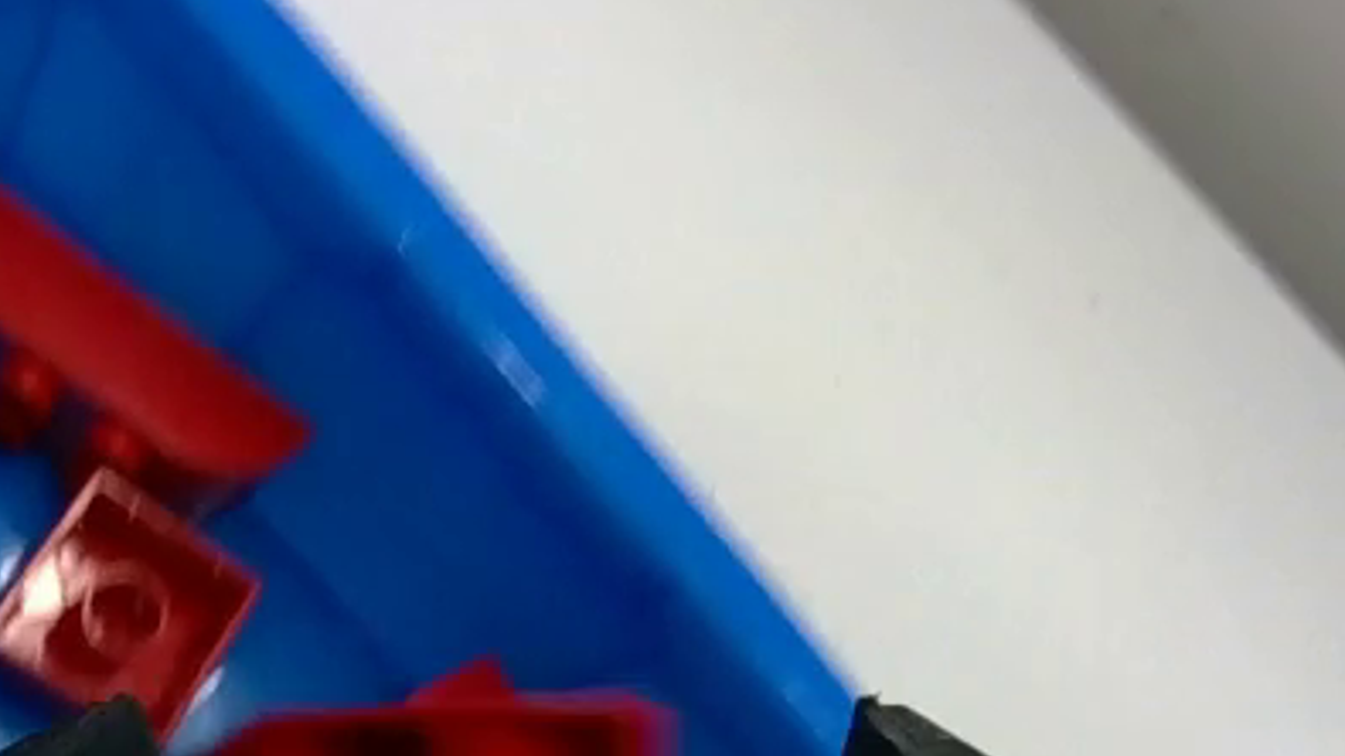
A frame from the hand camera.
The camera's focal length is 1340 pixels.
Query: In this gripper camera view, is the red lego brick @ (127, 601) narrow enough to fit between fingers that open to 18 mm?
Result: No
Query: Should the red lego brick @ (127, 601) go left or right if it is to be horizontally centred in this photo?
Result: Right
